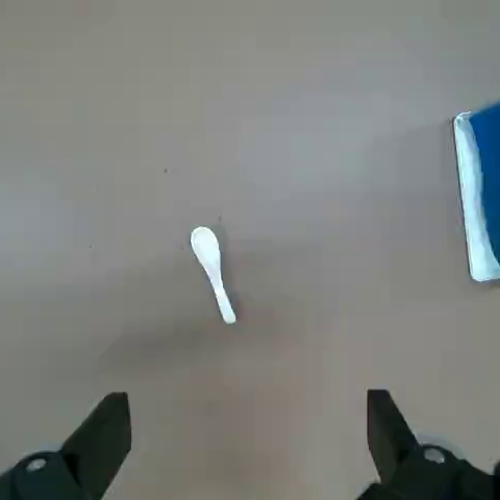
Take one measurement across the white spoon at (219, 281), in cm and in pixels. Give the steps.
Actual size ~ 14.4 cm
Endpoints: (198, 227), (235, 320)
Apparent size = sqrt((235 - 198)**2 + (320 - 227)**2) = 100 px
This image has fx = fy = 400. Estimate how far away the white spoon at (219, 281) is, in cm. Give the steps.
Depth = focal length * actual size / apparent size = 400 * 14.4 / 100 = 57.6 cm
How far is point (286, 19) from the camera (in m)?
0.538
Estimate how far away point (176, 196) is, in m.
0.570
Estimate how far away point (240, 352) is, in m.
0.602
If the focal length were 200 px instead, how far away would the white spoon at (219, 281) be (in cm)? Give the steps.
Depth = focal length * actual size / apparent size = 200 * 14.4 / 100 = 28.8 cm
